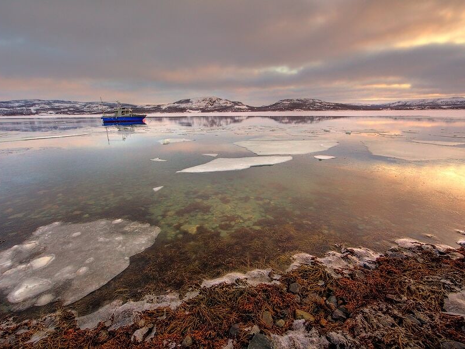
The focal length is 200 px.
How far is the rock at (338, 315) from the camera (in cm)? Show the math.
Edges: (331, 316), (346, 316)
Physical size ≈ 18.1 cm
Apparent size = 346 - 331 = 15 px
Depth = focal length × physical size / apparent size = 200 × 18.1 / 15 = 241.3 cm
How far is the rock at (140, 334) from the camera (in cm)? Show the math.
Edges: (131, 340), (150, 327)
Physical size ≈ 26.9 cm
Apparent size = √((150 - 131)² + (340 - 327)²) = 23 px
Depth = focal length × physical size / apparent size = 200 × 26.9 / 23 = 233.9 cm
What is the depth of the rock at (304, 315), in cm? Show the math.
Edges: (295, 314), (314, 318)
Physical size ≈ 24.3 cm
Apparent size = √((314 - 295)² + (318 - 314)²) = 19 px
Depth = focal length × physical size / apparent size = 200 × 24.3 / 19 = 255.8 cm
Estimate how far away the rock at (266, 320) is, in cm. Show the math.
Edges: (264, 311), (269, 327)
Physical size ≈ 21.4 cm
Apparent size = √((269 - 264)² + (327 - 311)²) = 17 px
Depth = focal length × physical size / apparent size = 200 × 21.4 / 17 = 251.8 cm
